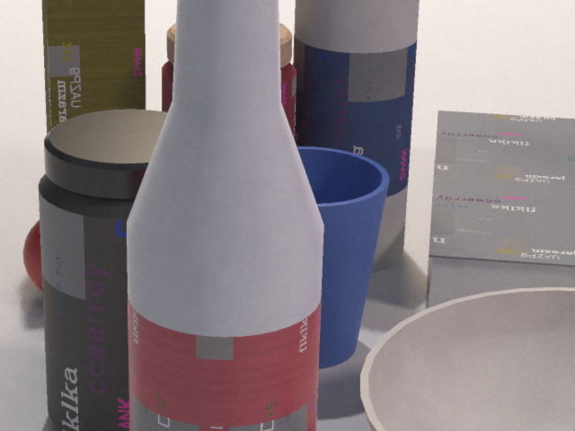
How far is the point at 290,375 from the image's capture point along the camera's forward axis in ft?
1.48

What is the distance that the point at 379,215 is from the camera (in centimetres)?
63.9

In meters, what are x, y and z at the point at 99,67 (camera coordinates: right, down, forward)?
(-0.088, -0.069, 0.701)

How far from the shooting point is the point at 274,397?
449 mm

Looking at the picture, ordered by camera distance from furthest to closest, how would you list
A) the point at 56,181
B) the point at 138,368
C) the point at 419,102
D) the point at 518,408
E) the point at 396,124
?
the point at 419,102 > the point at 396,124 > the point at 518,408 > the point at 56,181 > the point at 138,368

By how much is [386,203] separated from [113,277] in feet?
0.72

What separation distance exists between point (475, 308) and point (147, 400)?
198mm

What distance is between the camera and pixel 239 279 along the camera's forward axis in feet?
1.41

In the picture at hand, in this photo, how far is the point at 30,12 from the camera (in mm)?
1174

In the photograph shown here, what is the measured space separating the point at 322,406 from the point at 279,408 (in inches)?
6.97

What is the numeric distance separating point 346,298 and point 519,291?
75 millimetres

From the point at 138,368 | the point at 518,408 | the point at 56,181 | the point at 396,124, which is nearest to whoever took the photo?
the point at 138,368

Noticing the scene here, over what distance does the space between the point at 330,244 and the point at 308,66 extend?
0.405 ft

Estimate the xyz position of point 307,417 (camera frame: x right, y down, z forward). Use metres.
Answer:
(0.006, 0.063, 0.465)

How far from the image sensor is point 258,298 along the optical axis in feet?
1.42

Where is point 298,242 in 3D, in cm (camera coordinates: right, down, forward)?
(0.3, 0.8, 43.6)

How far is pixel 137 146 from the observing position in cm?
55.5

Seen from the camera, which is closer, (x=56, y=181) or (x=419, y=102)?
(x=56, y=181)

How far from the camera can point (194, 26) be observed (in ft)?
1.37

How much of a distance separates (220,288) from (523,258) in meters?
0.29

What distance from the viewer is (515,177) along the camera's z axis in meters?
0.79

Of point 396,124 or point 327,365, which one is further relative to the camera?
point 396,124

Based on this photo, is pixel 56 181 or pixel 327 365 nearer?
pixel 56 181
